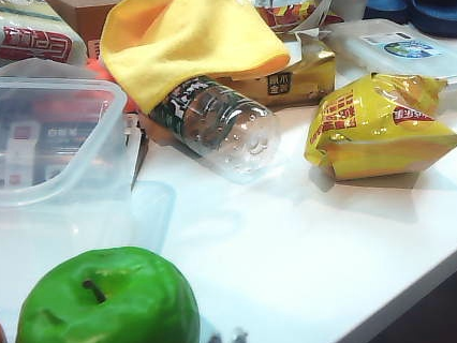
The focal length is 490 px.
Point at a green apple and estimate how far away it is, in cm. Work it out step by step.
Position in the image: (106, 333)
Edge pixels: (17, 332), (200, 332)
Size in the image = 200 - 17 = 183 px
Actual size ≈ 7.6 cm
Distance from the camera = focal length × actual size / size in the image = 490 × 7.6 / 183 = 20.3 cm
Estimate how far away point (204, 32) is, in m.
0.49
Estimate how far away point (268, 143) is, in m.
0.42
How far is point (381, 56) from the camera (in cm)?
59.8
